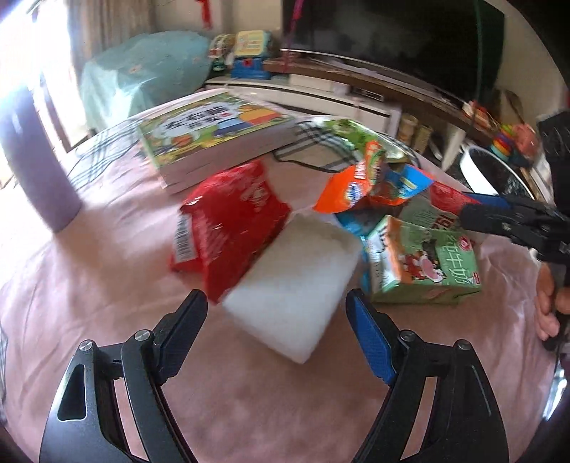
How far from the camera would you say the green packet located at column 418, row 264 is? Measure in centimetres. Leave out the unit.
10.8
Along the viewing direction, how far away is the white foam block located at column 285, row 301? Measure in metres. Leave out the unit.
0.101
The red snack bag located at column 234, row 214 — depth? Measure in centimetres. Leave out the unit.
11.9
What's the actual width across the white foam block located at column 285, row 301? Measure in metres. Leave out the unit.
0.047
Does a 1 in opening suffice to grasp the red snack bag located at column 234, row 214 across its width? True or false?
false
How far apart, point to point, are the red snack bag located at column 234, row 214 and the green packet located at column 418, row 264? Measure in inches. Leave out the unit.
4.4
